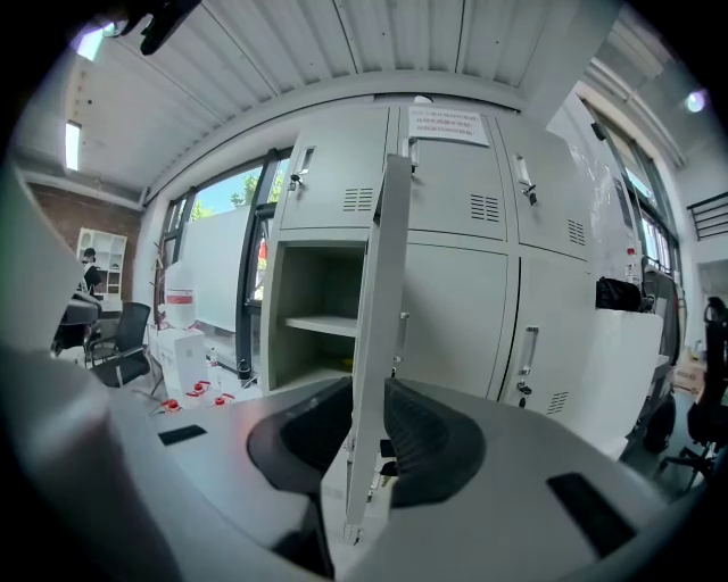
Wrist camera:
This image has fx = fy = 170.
From the camera's point of view, is the point at (241,359) more than 900 millimeters away? (yes/no) Yes
Quick one: depth of the point at (495,348)? Around 314 millimeters
Distance between the point at (495,348) and the shelf at (324,324) please Around 421 millimeters
Estimate the true distance between the point at (454,181) and the point at (496,374). Around 455 millimeters
Quick one: depth of the shelf at (324,324)? Around 458 millimeters
